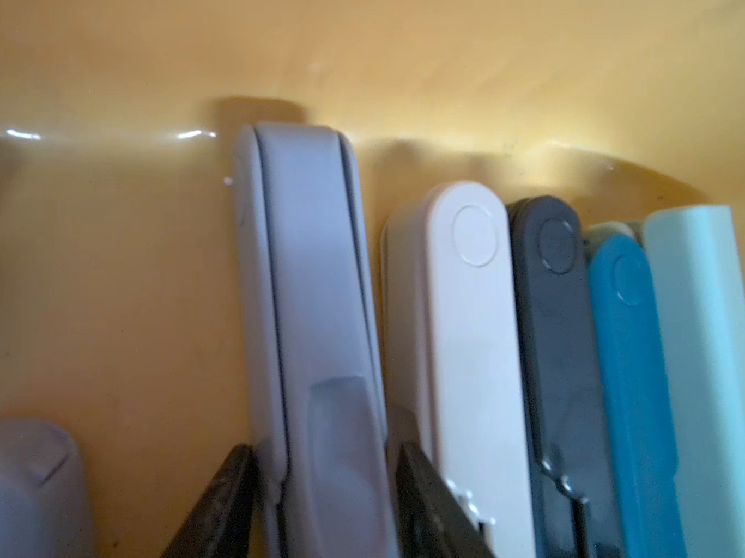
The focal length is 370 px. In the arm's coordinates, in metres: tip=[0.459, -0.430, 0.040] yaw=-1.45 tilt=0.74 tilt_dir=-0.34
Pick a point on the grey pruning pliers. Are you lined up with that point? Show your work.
Grey pruning pliers: at (307, 278)
Where the gripper would land if lowered vertically: (324, 462)
Error right in the image ≈ -0.014 m
Error up in the image ≈ 0.042 m
Image right, in the arm's axes = (cos(yaw), sin(yaw)) = (cos(-1.45), sin(-1.45)) = (0.121, -0.993)
Image up, in the arm's axes = (-sin(yaw), cos(yaw)) = (0.993, 0.121)
Move = error right · image right + error up · image up = -0.014 · (0.121, -0.993) + 0.042 · (0.993, 0.121) = (0.040, 0.019) m
New position = tip + move = (0.459, -0.430) + (0.040, 0.019) = (0.499, -0.411) m
Length of the move = √(0.040² + 0.019²) = 0.044 m
Lined up (within 0.02 m)? 0.044 ≥ 0.02, so no
